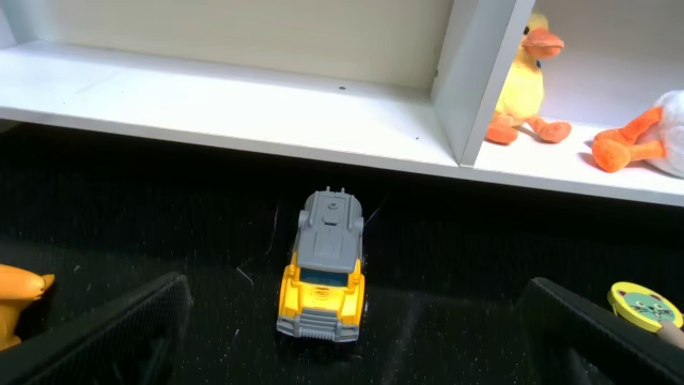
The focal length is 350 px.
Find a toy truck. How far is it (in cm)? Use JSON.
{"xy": [324, 279], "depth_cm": 23.4}
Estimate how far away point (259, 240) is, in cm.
33.1
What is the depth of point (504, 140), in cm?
34.2
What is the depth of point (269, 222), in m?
0.353
